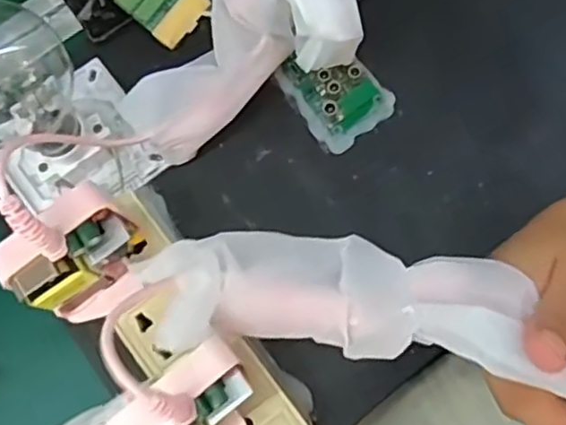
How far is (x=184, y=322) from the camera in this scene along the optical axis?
28.4cm

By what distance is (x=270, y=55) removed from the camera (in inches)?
15.04

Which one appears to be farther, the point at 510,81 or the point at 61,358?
the point at 61,358

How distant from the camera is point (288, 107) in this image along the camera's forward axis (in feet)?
1.34

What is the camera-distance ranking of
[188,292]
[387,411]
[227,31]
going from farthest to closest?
[387,411]
[227,31]
[188,292]

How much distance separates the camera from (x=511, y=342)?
250mm

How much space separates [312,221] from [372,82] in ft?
0.31

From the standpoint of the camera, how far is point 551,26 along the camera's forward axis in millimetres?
411

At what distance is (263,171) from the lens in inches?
15.94

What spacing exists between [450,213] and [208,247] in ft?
0.54

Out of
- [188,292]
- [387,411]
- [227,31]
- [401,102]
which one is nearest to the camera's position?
[188,292]

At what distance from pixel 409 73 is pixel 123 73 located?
0.18 m

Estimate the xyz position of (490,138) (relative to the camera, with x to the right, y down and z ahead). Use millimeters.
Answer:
(133, -48, 403)

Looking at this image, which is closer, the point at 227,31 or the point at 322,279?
the point at 322,279

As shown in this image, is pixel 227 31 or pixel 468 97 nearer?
pixel 227 31

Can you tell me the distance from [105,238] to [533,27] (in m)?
0.30

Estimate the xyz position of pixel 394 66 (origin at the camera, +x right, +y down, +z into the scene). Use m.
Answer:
(0.072, -0.094, 0.408)

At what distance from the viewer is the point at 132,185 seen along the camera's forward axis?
1.330 ft

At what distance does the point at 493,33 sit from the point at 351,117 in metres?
0.11

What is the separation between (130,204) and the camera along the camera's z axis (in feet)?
1.23

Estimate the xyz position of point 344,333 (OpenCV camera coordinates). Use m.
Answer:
(0.029, 0.054, 0.292)

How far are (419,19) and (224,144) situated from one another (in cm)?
15.0

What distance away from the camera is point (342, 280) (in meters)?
0.29
